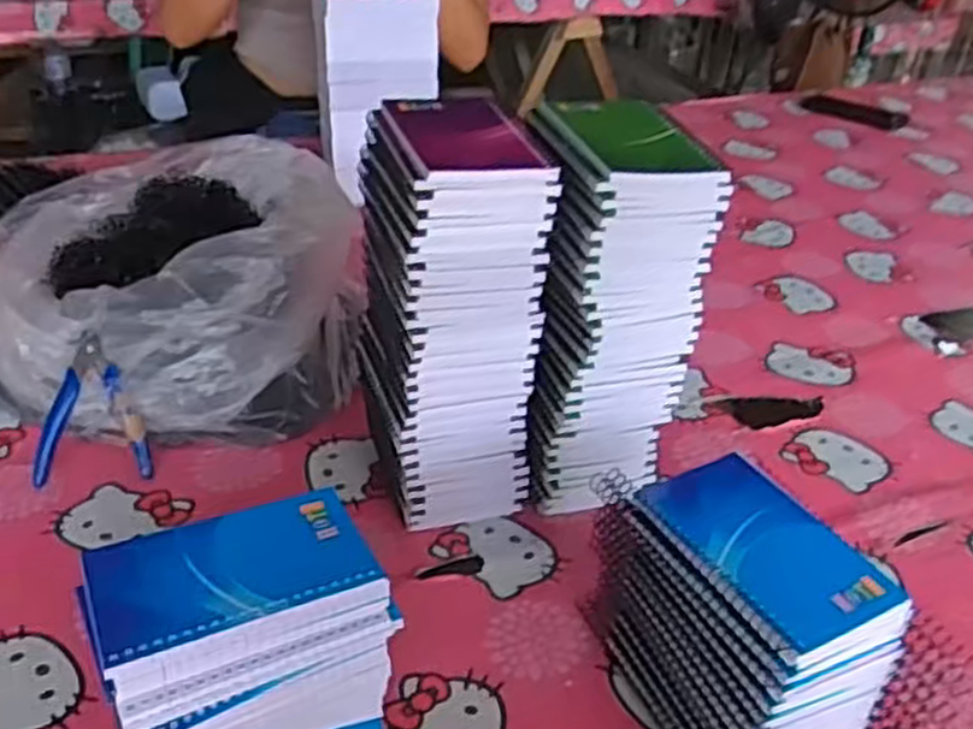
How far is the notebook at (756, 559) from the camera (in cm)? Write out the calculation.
Edge pixels: (692, 469), (864, 639)
Actual size ≈ 13.2 cm
Size in pixels = sqrt((864 - 692)^2 + (639 - 469)^2) = 242 px
Focal length ≈ 930 px
Depth = focal length * actual size / size in pixels = 930 * 13.2 / 242 = 50.7 cm
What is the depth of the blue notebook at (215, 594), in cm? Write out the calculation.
Edge pixels: (89, 618), (363, 538)
Actual size ≈ 14.1 cm
Size in pixels = sqrt((363 - 89)^2 + (618 - 538)^2) = 285 px
Depth = focal length * actual size / size in pixels = 930 * 14.1 / 285 = 46.0 cm
